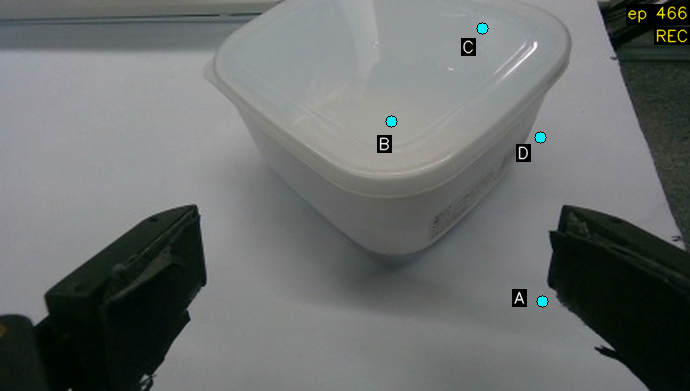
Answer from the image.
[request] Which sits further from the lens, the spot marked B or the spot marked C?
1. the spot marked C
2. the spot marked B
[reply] 1
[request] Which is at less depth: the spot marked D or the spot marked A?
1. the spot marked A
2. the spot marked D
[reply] 1
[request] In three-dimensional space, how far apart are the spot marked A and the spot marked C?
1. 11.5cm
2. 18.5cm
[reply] 1
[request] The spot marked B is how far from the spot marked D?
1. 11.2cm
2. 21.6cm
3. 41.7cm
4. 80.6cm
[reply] 1
